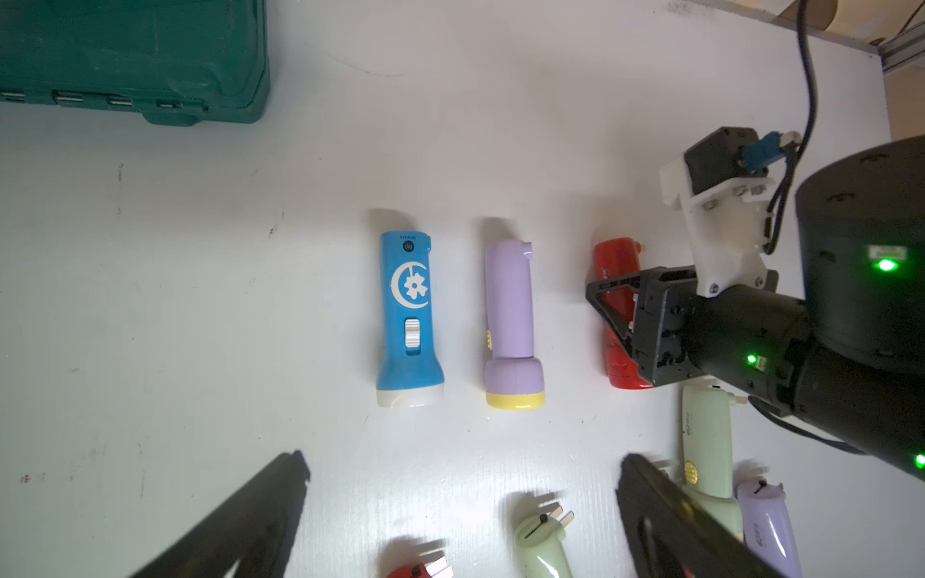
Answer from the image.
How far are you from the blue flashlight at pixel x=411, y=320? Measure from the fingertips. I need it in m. 0.134
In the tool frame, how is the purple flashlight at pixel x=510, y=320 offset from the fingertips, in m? right: 0.037, down: 0.043, forward: 0.148
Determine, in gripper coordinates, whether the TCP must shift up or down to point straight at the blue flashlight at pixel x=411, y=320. down
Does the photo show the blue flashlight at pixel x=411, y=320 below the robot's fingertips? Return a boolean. False
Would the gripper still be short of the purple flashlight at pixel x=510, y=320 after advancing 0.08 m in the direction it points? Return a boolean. True
